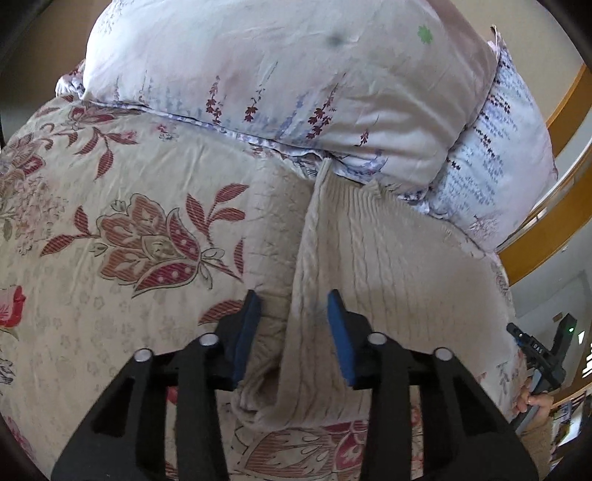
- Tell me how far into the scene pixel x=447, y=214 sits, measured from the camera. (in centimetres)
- It's 37.4 centimetres away.
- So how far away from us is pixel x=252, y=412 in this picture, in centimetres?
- 9.2 centimetres, roughly.
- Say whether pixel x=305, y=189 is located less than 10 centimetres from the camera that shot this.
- No.
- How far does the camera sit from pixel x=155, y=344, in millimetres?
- 97 millimetres.
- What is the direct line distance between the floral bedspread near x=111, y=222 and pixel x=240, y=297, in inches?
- approx 4.2 inches
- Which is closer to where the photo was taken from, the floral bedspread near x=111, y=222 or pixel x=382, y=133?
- The floral bedspread near x=111, y=222 is closer.
